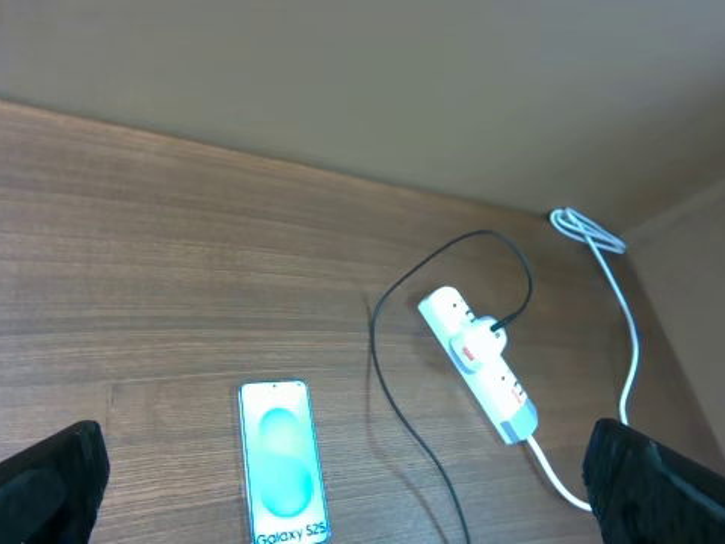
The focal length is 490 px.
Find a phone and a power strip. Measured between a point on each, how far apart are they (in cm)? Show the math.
Phone: pixel (281, 458), depth: about 44.3 cm
Power strip: pixel (500, 393), depth: about 59.5 cm
Offset in the image plane: about 24.7 cm
Depth offset = 59.5 - 44.3 = 15.2 cm
Total distance = sqrt(offset in the image plane^2 + depth offset^2) = sqrt(24.7^2 + 15.2^2) = 29.0 cm
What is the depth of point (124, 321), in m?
0.437
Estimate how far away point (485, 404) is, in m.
0.598
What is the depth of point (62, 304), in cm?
41.7
